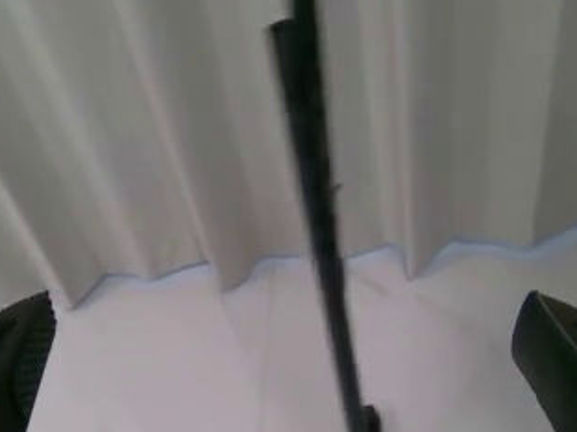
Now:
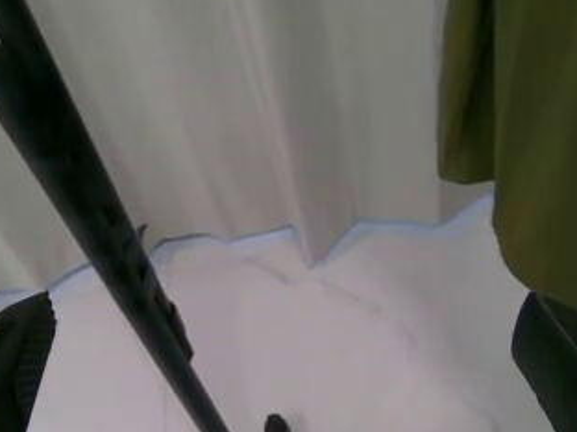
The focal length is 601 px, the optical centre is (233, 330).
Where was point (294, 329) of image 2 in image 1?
[389, 334]
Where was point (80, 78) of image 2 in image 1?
[227, 88]
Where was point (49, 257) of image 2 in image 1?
[163, 249]
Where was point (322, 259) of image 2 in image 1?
[419, 274]
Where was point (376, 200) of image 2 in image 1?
[473, 227]
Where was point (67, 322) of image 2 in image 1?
[174, 308]
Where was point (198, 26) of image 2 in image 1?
[340, 52]
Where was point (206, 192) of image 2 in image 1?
hidden
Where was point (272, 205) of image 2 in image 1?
[376, 222]
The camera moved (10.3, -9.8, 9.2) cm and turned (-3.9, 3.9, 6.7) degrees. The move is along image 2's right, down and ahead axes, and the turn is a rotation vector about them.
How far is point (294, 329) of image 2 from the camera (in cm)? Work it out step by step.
Same point in image 1: (389, 334)
Lens distortion: small
With the camera's turn undone = (389, 334) rotated by (3.9, -3.9, -6.7) degrees = (344, 278)
Disparity in y = 278 - 329 = -51 px
Pixels from centre = 278 - 330 = -52 px
Depth = (focal length × move down - pixels from centre × move ahead) / disparity = (601 × (-9.8) - (-52) × 9.2) / (-51) = (-5889.8 - (-478.4)) / (-51) = -5411.4 / (-51) = 106.1 cm
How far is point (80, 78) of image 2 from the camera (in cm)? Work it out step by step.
Same point in image 1: (227, 88)
Lens distortion: small
With the camera's turn undone = (227, 88) rotated by (3.9, -3.9, -6.7) degrees = (154, 43)
Disparity in x = 154 - 80 = 74 px
Pixels from centre = 154 - 233 = -79 px
Depth = (focal length × move right - pixels from centre × move ahead) / disparity = (601 × 10.3 - (-79) × 9.2) / 74 = (6190.3 - (-726.8)) / 74 = 6917.1 / 74 = 93.5 cm
